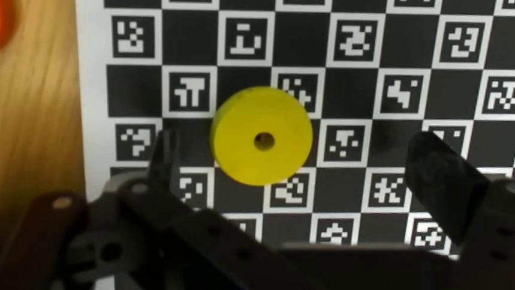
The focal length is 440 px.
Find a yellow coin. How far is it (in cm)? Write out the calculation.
Pixel: (262, 126)
Opposite edges: (213, 152), (308, 120)
Span in the image = √((308 - 213)² + (152 - 120)²) = 100 px
Real span ≈ 3.6 cm
Distance = focal length × real span / span in the image = 440 × 3.6 / 100 = 15.8 cm
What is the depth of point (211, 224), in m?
0.094
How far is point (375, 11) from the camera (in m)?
0.157
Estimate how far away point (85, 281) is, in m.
0.112
